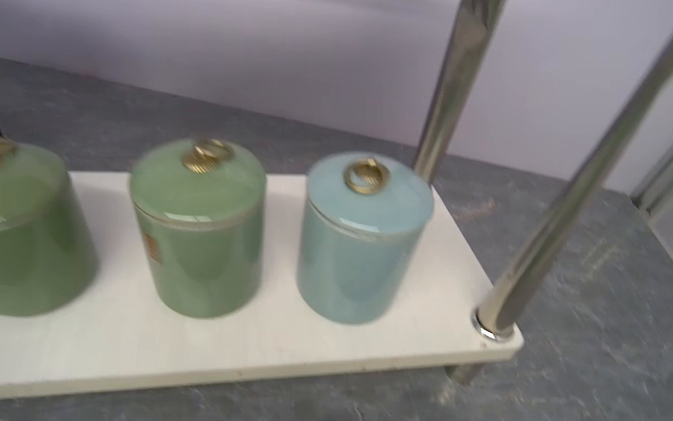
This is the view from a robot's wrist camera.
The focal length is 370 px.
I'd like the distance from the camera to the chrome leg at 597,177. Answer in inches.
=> Depth: 8.0 inches.
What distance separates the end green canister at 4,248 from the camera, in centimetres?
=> Approximately 18.0 centimetres.
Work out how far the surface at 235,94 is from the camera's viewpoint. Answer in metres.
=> Depth: 0.615 metres.
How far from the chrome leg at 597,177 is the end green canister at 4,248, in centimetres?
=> That's roughly 31.3 centimetres.
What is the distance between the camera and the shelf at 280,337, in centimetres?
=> It's roughly 24.1 centimetres from the lens.
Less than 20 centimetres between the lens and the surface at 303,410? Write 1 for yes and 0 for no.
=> 0
